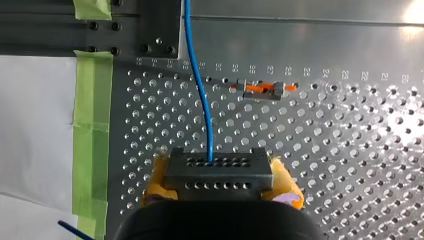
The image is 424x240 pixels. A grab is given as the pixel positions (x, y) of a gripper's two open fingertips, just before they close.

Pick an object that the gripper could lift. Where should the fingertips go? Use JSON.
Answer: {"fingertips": [[238, 121], [299, 61]]}

